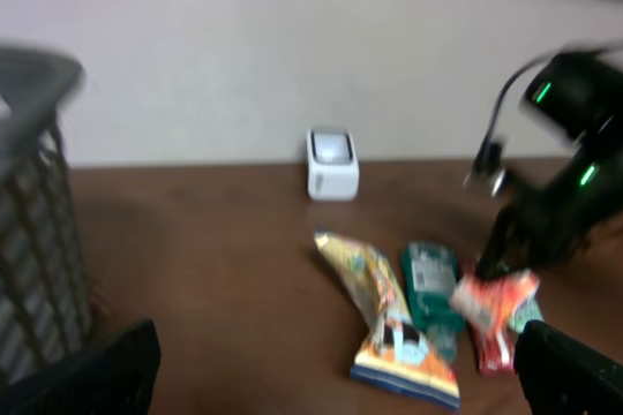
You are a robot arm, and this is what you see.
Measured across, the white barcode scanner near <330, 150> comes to 86 mm.
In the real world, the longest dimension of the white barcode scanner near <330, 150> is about 134 mm.
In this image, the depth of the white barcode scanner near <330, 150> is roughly 668 mm.
